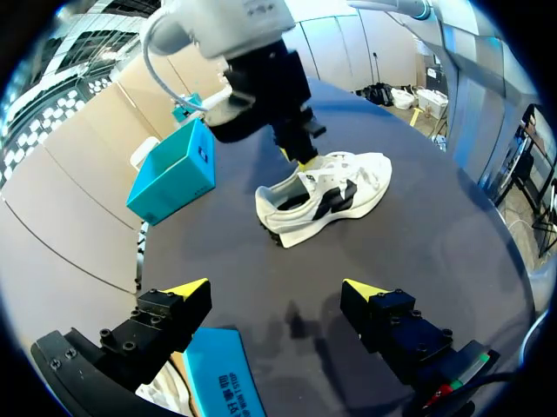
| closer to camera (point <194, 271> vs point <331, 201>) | point <331, 201> |
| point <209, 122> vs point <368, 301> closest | point <368, 301> |
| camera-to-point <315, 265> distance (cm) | 31 |
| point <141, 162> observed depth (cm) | 171 |
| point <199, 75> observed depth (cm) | 169 |
